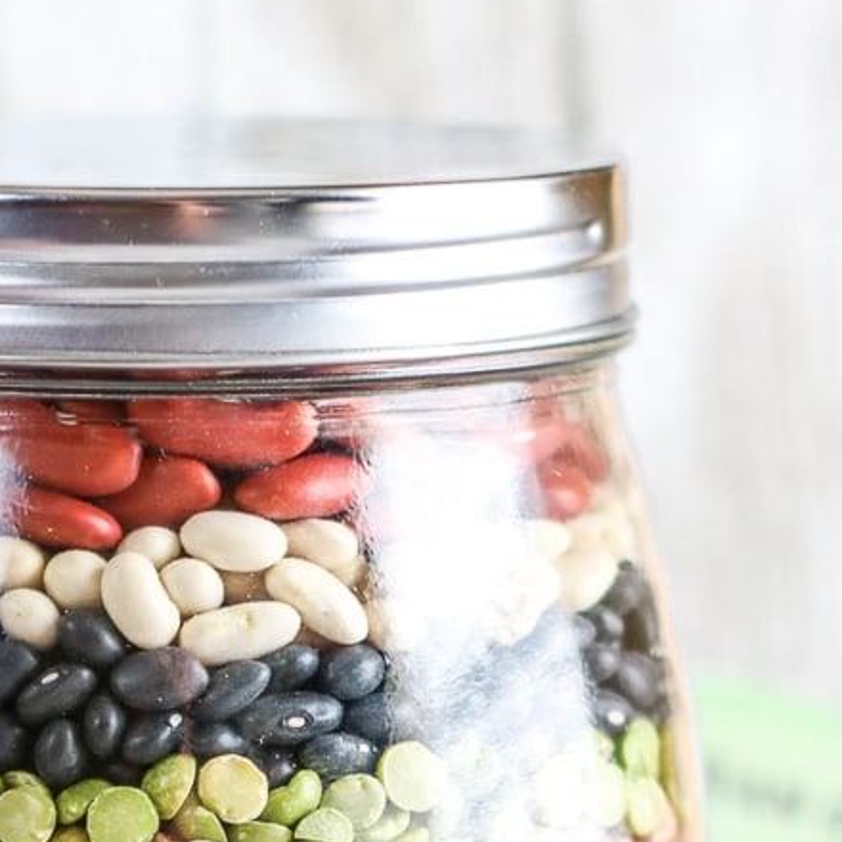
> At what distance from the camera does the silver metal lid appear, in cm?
34.5cm
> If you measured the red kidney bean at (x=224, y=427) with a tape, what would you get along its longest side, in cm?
1.7cm
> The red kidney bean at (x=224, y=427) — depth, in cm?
35.1cm
